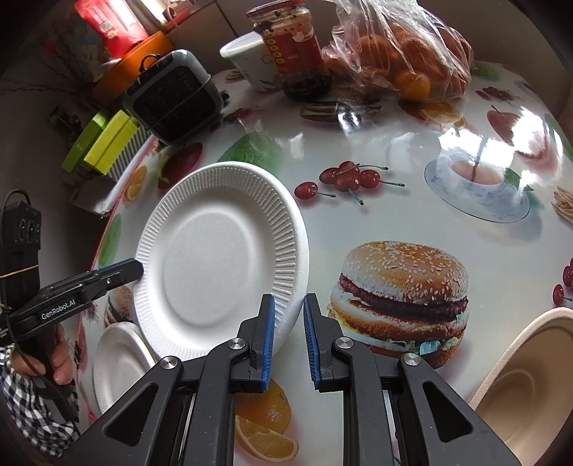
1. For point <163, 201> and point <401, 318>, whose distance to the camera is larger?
Point <163, 201>.
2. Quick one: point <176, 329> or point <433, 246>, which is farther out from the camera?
Point <176, 329>.
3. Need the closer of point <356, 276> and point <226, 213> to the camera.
Point <356, 276>.
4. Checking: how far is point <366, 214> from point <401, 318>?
7.6 cm.
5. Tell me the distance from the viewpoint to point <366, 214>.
15.0 cm.
